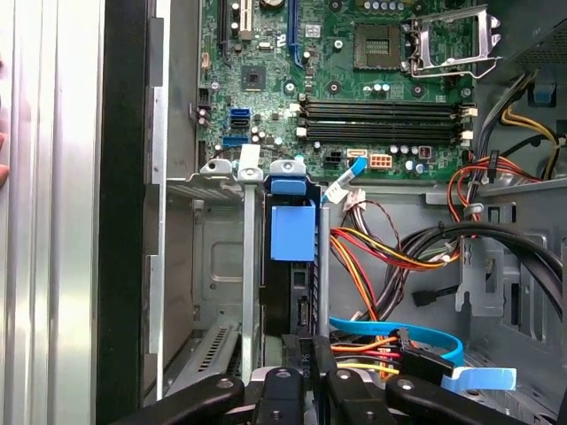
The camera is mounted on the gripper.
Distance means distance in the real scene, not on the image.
point (461, 293) to point (288, 356) straight line = 7.4in.
lens-to-point (493, 243) distance = 10.6in.
point (461, 293) camera distance = 10.5in.
front-most of point (288, 356), point (211, 17) = Point (288, 356).
point (275, 134) z-depth = 12.2in.
which nearer point (205, 291) or point (312, 205) = Point (312, 205).
3D dist point (275, 134) to point (211, 17) = 4.7in.
